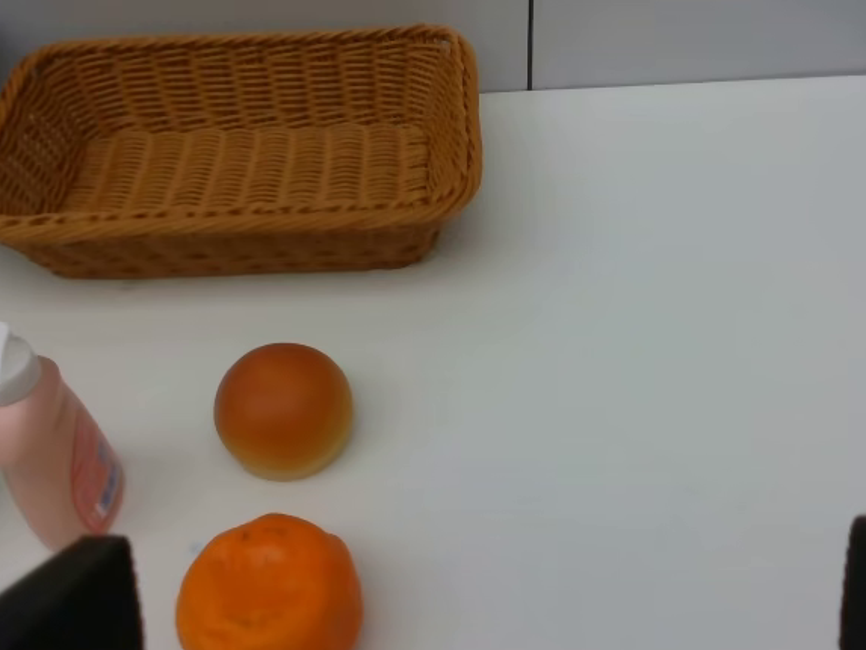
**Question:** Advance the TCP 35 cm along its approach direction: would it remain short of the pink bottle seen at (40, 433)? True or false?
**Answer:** false

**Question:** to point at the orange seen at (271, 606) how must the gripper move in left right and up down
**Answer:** 7.5 cm left and 14.9 cm down, then it's aligned.

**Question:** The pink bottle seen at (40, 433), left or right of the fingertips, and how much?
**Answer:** Approximately 17.4 cm left.

